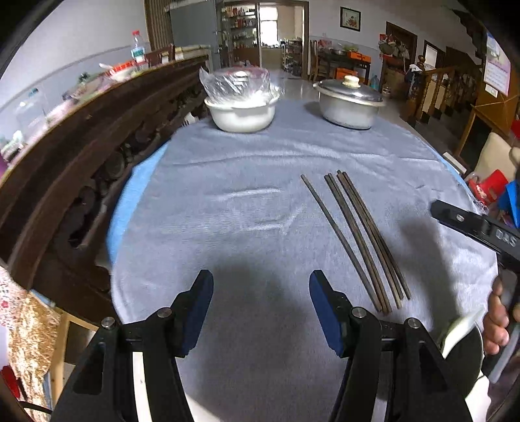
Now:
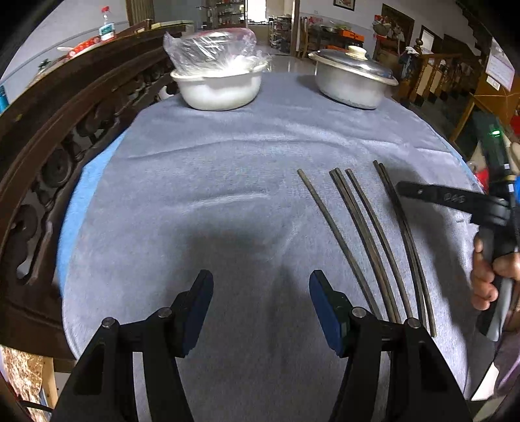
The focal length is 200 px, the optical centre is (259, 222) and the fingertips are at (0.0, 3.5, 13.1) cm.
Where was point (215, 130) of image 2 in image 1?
[241, 147]
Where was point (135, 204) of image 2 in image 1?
[181, 195]
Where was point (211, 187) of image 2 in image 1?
[238, 185]
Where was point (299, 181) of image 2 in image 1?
[302, 182]
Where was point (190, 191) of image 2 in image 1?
[222, 187]
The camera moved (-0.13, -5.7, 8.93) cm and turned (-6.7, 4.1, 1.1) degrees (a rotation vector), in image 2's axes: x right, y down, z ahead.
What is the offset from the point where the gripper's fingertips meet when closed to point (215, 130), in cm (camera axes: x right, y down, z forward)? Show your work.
Same point in image 1: (241, 147)
Lens distortion: too large to triangulate
Depth by eye ≈ 28.0 cm
Right of the camera ≈ -6.8 cm
Down from the camera ≈ -14.4 cm
From the fingertips = (right, down, depth) - fingertips = (-6.8, -14.4, 28.0) - (0.0, 3.5, 13.1) = (-6.8, -17.9, 14.9) cm
Is that point where the fingertips would close? no
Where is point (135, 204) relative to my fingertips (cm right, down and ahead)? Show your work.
Same point in image 1: (181, 195)
Lens distortion: large, but it mostly cancels out here
Corrected for the turn = (181, 195) rotated by (6.7, -4.1, -1.1) degrees = (161, 171)
Disparity in y = 171 - 204 = -33 px
Pixels from centre = 171 - 222 = -51 px
Depth = (focal length · move down - pixels from centre · move ahead) / disparity = (200 · (-5.7) - (-51) · 8.93) / (-33) = (-1140 - (-455.43)) / (-33) = -684.57 / (-33) = 20.7 cm
Right of the camera ≈ -15.0 cm
Down from the camera ≈ -2.3 cm
From the fingertips = (right, down, depth) - fingertips = (-15.0, -2.3, 20.7) - (0.0, 3.5, 13.1) = (-15.0, -5.8, 7.6) cm
Is that point where the fingertips would close? no
